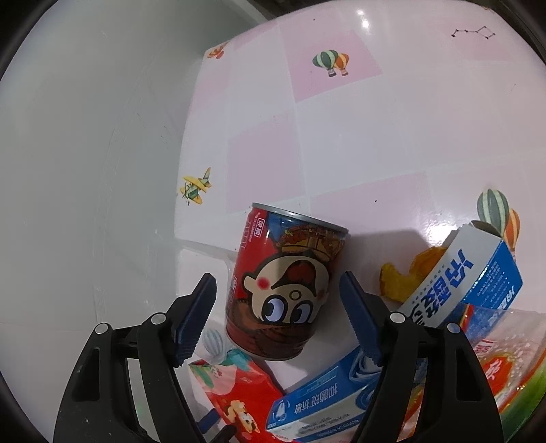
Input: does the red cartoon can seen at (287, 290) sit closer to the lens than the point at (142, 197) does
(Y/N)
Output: Y.
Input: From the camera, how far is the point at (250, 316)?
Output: Around 9.4 centimeters.
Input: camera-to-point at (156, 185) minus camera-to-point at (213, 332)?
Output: Around 10.2 centimeters.
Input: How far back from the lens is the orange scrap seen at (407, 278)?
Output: Around 9.5 centimeters.
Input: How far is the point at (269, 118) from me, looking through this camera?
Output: Around 16.2 centimeters.
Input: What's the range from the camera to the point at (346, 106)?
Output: Around 12.5 centimeters.
